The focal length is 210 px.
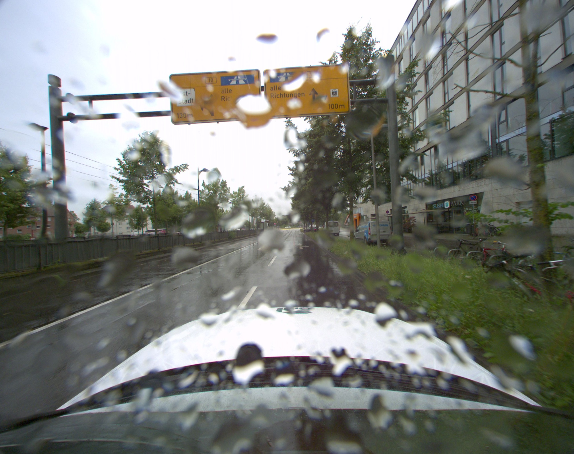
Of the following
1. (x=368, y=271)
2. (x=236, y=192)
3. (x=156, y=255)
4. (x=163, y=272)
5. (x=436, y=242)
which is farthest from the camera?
(x=236, y=192)

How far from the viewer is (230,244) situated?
67.6ft

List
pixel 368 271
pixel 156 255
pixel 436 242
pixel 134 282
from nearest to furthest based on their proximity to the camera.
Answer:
pixel 436 242 → pixel 368 271 → pixel 134 282 → pixel 156 255

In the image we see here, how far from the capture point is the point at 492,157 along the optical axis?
10.4ft

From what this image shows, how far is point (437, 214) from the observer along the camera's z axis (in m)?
24.8

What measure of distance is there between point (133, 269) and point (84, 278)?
119 inches

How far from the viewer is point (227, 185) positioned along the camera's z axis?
23212 mm

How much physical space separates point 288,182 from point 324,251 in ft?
33.8

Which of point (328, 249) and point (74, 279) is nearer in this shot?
point (74, 279)

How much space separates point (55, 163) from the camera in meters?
7.84

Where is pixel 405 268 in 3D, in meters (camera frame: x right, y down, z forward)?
(2.66, 0.97, 4.99)

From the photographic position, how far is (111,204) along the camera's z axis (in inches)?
887

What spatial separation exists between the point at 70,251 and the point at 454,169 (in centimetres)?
2940

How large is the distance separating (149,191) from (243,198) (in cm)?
2100

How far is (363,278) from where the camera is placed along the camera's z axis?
612 centimetres

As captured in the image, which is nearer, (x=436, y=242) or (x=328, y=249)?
(x=436, y=242)

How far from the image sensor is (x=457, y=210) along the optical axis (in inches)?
860

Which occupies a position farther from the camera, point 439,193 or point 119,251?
point 439,193

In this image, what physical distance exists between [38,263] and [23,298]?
1.01 m

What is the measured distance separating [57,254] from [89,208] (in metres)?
35.2

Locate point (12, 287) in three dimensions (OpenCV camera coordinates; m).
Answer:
(-7.06, 1.54, 5.44)

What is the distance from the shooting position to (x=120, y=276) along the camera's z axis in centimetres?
918

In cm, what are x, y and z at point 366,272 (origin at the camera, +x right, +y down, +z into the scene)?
(222, 135, 630)
